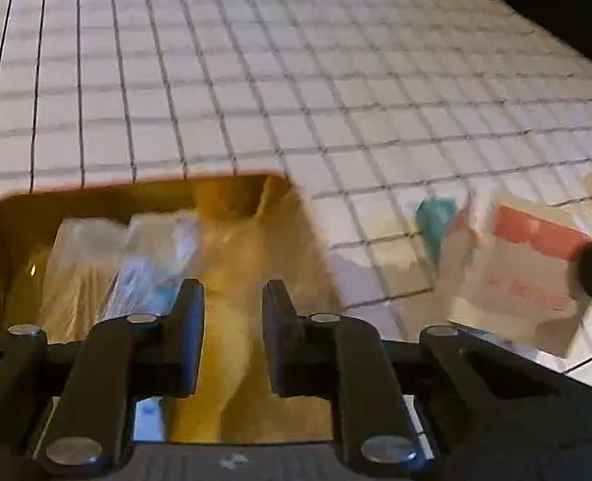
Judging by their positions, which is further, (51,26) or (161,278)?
(51,26)

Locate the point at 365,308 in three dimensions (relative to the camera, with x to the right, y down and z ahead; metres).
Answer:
(0.046, 0.045, 0.352)

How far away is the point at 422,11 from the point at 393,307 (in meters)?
0.437

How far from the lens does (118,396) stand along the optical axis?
2.85 inches

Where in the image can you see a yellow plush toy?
[226,353]

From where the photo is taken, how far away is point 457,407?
0.076 m

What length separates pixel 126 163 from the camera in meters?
0.379

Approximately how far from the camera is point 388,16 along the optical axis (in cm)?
59.5

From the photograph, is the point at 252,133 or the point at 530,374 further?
the point at 252,133

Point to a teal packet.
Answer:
(438, 221)

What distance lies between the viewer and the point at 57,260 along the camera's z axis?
26.4cm

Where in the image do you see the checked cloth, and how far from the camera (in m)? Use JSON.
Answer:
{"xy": [237, 89], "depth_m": 0.455}

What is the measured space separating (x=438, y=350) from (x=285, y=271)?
8.58 inches

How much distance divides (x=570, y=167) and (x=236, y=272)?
372mm

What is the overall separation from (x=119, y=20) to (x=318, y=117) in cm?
22.6

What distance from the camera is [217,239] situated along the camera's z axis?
1.079 feet

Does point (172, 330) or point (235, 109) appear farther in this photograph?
point (235, 109)

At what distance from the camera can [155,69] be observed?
448 millimetres

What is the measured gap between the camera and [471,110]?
0.515m

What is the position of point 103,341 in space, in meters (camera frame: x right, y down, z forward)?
(-0.032, 0.018, 0.088)
